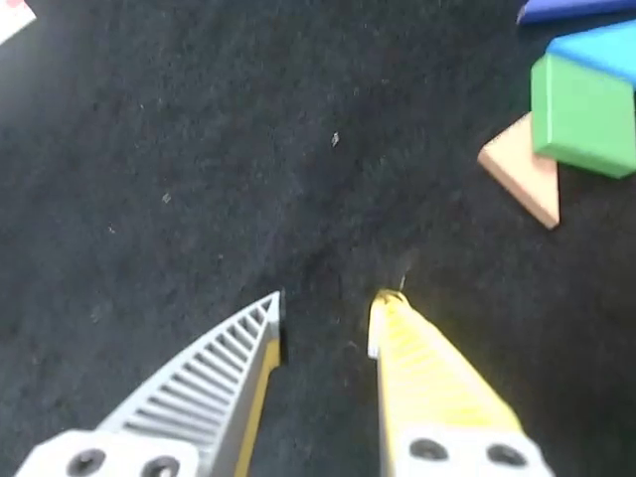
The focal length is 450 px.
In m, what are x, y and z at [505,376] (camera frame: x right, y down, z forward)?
(0.062, 0.045, 0.142)

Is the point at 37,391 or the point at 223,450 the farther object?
the point at 37,391

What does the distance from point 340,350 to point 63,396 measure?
9.7 centimetres

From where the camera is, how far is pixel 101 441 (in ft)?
0.240

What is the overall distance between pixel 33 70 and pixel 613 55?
0.734 ft

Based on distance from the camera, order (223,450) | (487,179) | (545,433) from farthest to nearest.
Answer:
(487,179) → (545,433) → (223,450)

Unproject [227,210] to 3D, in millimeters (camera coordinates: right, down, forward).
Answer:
(-29, -8, 165)

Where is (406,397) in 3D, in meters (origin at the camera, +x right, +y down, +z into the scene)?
(0.020, 0.033, 0.091)

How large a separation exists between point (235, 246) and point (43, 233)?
0.246 feet

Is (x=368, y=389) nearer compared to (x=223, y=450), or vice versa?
(x=223, y=450)

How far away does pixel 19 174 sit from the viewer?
0.591ft

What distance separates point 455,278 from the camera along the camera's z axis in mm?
150

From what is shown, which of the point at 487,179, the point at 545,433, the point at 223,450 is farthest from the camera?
the point at 487,179

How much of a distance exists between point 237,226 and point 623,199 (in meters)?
0.131

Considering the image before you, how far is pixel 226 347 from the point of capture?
10.8cm

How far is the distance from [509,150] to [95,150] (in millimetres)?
152

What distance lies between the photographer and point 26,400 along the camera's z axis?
157 mm

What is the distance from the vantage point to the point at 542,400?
139 mm

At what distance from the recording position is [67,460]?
6.9 cm

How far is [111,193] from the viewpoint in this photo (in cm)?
17.3

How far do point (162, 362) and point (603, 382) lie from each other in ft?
0.461

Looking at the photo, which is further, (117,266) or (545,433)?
(117,266)

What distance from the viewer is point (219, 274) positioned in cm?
16.0
